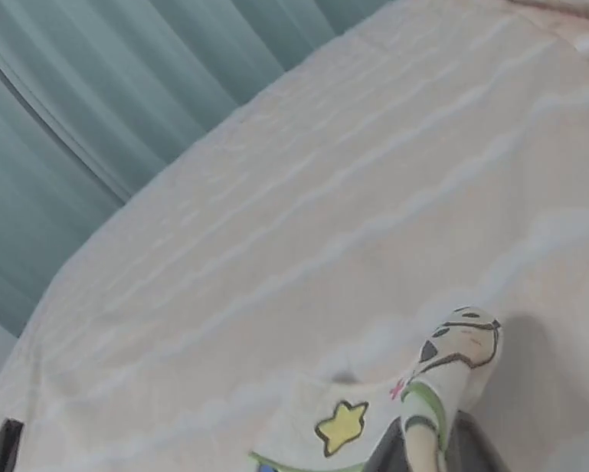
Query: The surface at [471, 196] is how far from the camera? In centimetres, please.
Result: The depth is 17.7cm.
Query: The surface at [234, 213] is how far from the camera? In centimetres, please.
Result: The depth is 41.9cm.
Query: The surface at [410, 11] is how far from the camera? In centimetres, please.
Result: The depth is 53.6cm.
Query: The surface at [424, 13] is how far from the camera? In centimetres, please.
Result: The depth is 47.2cm.
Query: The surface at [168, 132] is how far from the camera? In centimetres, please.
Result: The depth is 142.0cm.
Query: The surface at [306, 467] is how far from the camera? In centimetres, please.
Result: The depth is 12.2cm.
